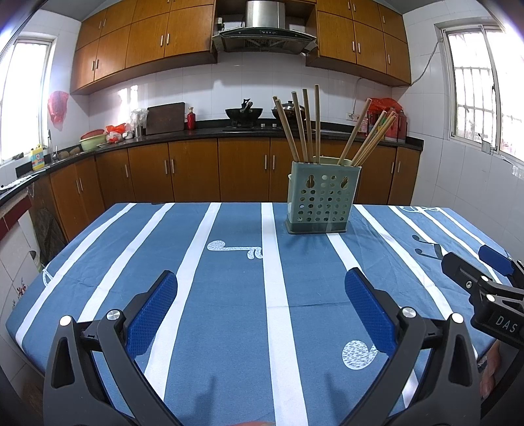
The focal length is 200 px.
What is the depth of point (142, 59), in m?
1.125
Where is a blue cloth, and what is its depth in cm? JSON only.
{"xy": [219, 380], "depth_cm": 14.0}
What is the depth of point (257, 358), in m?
0.167
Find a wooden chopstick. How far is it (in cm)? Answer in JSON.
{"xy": [295, 154], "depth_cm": 32.4}
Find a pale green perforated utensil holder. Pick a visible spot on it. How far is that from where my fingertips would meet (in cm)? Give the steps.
Where the fingertips would meet: pixel (261, 265), depth ≈ 13.1 cm
Pale green perforated utensil holder: pixel (321, 191), depth ≈ 35.8 cm
Ahead = object depth − fingertip depth = 35.8 − 13.1 = 22.7 cm
Right of the fingertips ≈ 10.9 cm
Down from the fingertips ≈ -7.4 cm
Distance = √(ahead² + right² + down²) = √(22.7² + 10.9² + (-7.4)²) = 26.2 cm
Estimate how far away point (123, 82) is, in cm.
145.1
